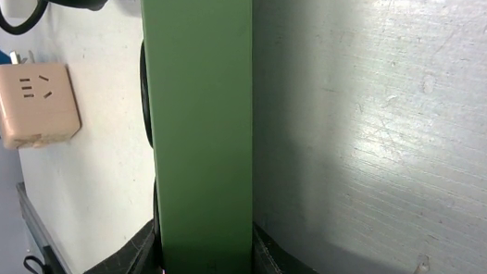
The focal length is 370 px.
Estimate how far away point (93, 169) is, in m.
0.279
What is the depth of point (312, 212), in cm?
11.4
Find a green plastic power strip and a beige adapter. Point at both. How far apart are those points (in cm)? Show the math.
Green plastic power strip: pixel (196, 0), depth ≈ 8.8 cm
Beige adapter: pixel (31, 96), depth ≈ 27.5 cm
Difference in the image plane ≈ 13.4 cm
Depth difference = 27.5 − 8.8 = 18.7 cm
Straight-line distance = √(difference in the image plane² + depth difference²) = √(13.4² + 18.7²) = 23.0 cm
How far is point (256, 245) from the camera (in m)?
0.114
